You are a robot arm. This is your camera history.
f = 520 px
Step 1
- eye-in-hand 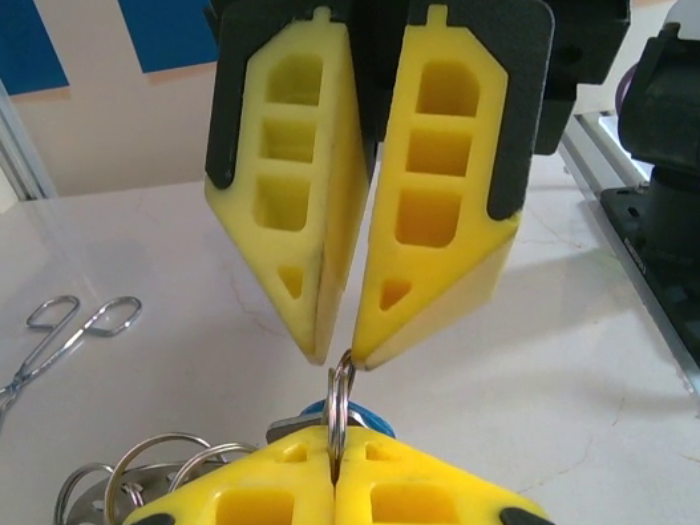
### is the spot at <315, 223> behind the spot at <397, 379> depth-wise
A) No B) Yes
A

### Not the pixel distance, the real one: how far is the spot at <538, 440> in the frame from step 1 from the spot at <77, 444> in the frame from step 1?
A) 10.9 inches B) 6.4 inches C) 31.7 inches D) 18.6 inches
A

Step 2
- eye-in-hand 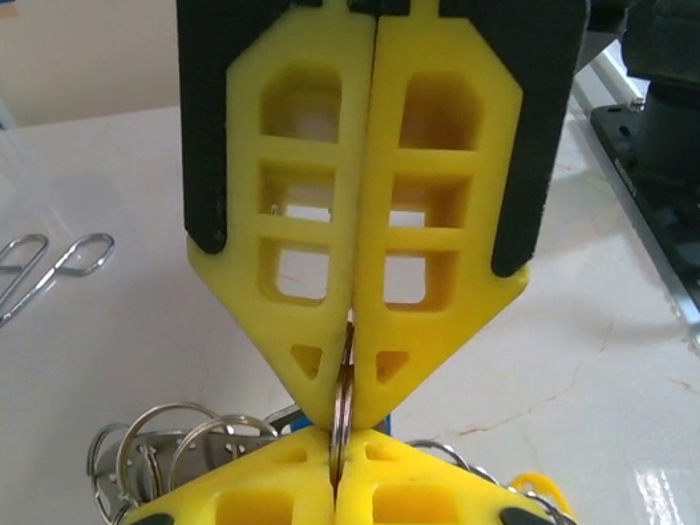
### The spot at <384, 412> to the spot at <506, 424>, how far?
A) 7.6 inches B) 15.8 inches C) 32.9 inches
A

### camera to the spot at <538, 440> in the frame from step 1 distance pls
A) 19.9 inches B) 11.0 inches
B

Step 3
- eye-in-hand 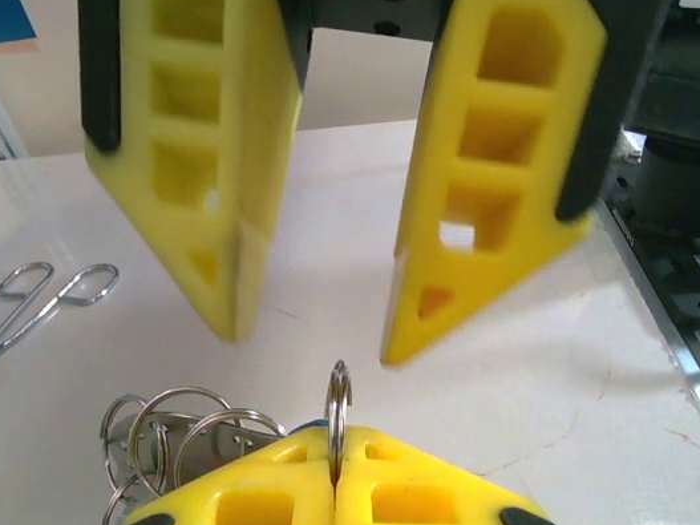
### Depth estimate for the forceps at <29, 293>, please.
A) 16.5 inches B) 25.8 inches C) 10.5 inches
A

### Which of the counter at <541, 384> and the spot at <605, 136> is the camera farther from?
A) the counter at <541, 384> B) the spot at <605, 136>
A

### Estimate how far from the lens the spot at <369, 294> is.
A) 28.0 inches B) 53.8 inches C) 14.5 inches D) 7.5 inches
C

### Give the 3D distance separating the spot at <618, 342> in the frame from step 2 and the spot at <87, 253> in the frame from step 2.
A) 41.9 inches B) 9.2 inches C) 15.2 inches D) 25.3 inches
C

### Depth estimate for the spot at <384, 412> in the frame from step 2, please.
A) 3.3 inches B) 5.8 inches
A

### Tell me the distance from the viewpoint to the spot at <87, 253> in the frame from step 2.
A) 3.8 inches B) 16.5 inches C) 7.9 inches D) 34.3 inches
B

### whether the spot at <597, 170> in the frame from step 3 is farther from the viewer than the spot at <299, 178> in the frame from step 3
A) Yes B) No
B

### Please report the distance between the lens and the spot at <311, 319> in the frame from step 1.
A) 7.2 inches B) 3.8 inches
B

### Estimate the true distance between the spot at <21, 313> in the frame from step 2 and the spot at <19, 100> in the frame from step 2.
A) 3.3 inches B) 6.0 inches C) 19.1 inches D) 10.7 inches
C

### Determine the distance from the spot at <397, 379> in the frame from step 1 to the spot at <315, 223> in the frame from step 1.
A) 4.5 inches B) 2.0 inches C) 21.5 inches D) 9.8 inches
D

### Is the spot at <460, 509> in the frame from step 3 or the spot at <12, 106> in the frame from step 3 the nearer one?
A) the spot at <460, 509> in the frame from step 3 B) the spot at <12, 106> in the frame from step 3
A

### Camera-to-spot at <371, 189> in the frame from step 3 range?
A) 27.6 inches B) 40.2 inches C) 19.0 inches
C

